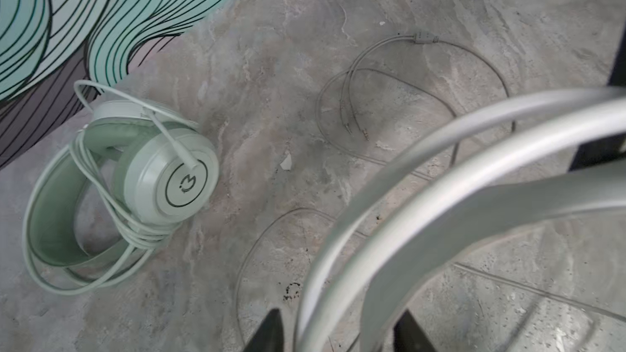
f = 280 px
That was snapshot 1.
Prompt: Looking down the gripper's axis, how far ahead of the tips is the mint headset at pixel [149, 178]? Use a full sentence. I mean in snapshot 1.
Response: The approach-axis offset between the TCP and the mint headset at pixel [149, 178] is 169 mm.

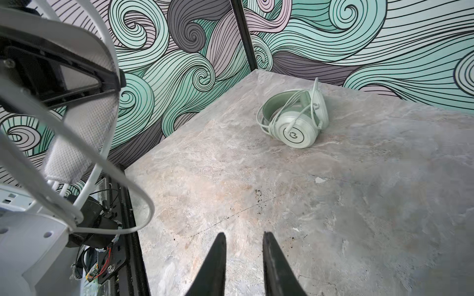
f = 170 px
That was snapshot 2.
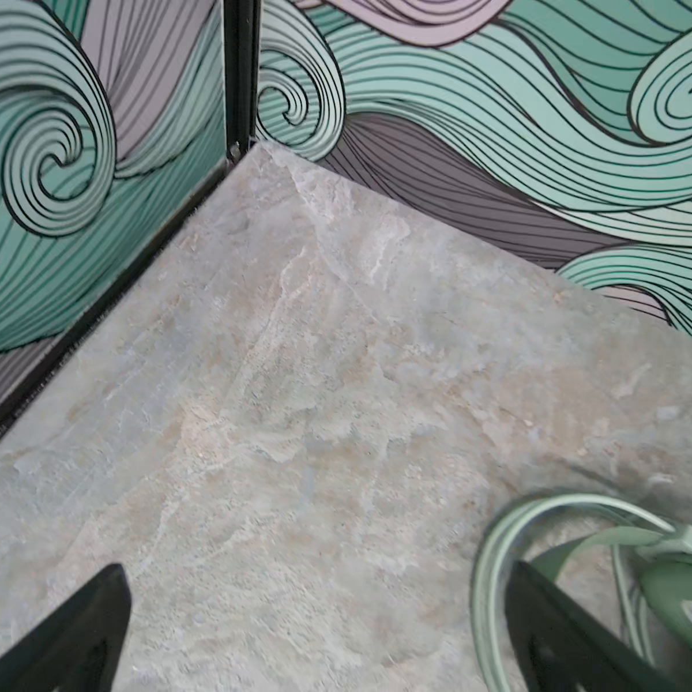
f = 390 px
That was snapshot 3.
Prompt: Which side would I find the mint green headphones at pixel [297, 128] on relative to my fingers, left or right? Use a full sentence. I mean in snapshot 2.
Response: The mint green headphones at pixel [297, 128] lies to the gripper's right.

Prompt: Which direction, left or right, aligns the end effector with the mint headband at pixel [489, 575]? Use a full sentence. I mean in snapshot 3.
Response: To line up with the mint headband at pixel [489, 575], the gripper must shift right.

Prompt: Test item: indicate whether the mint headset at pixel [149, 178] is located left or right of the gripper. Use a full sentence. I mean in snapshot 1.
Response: To grasp the mint headset at pixel [149, 178], the jaws have to slide left.

